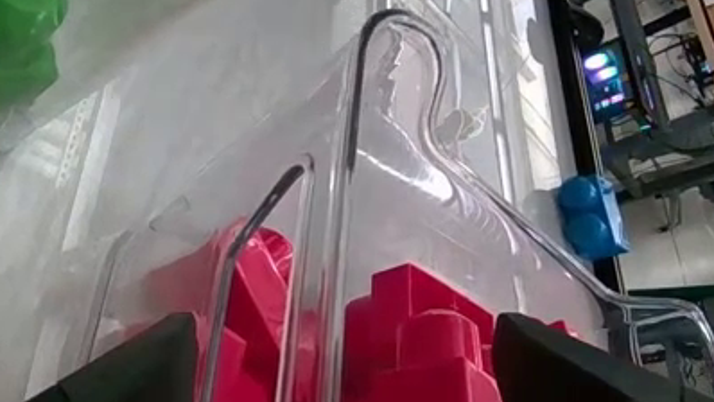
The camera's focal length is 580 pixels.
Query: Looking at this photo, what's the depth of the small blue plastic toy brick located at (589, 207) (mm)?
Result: about 479 millimetres
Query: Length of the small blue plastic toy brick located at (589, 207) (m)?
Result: about 0.071 metres
